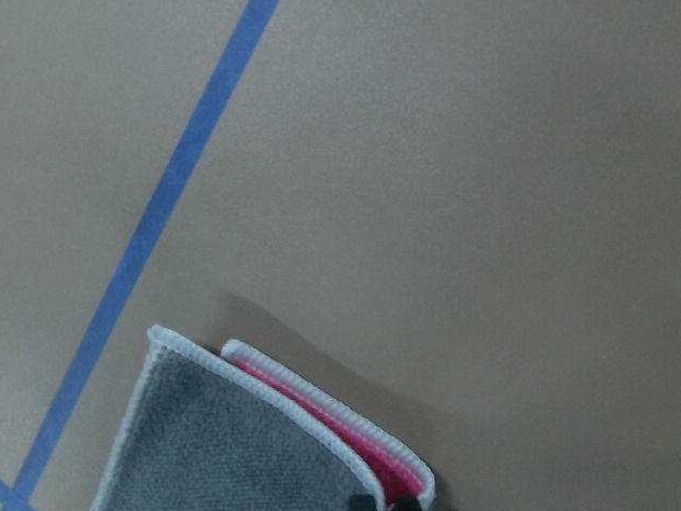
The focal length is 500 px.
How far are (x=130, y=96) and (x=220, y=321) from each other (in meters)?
0.09

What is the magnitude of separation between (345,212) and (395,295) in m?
0.03

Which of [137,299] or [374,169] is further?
[137,299]

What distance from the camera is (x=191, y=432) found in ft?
0.61

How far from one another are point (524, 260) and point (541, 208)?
1.7 cm

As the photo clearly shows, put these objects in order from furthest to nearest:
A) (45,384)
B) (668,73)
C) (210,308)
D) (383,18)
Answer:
(45,384) > (210,308) > (383,18) > (668,73)

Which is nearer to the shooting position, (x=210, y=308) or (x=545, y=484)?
(x=545, y=484)

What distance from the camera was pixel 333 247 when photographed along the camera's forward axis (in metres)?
0.17

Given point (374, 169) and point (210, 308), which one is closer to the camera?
point (374, 169)

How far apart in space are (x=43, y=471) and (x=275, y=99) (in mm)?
188

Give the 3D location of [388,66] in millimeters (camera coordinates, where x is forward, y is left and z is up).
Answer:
(160, -15, 61)

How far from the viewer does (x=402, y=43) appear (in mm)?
158

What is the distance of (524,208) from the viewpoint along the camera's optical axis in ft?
0.50

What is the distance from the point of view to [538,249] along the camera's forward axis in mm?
152

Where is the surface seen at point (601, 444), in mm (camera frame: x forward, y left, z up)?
(153, -80, -58)

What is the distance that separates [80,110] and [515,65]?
160 millimetres

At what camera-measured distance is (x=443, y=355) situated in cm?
16.3

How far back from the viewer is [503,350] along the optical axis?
15.8 cm

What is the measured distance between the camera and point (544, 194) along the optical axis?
15.0cm

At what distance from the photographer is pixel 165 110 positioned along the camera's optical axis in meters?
0.18

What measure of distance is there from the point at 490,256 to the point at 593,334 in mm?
38

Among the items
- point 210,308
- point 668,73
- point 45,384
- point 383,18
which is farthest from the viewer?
point 45,384

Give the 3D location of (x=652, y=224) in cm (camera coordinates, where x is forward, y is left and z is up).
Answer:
(14.3, -9.0, 0.9)
